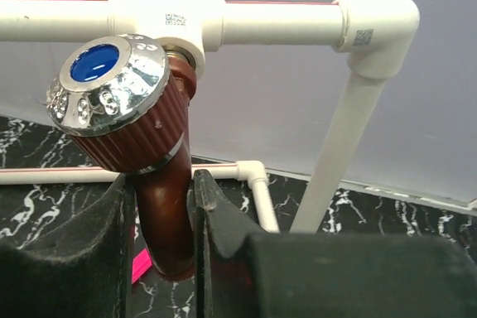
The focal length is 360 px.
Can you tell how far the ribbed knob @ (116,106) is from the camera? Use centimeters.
10.7 centimeters

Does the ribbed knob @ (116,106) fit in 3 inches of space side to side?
Yes

